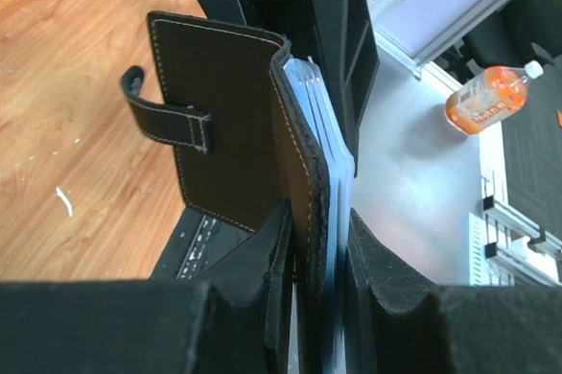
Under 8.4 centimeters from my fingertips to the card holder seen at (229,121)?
yes

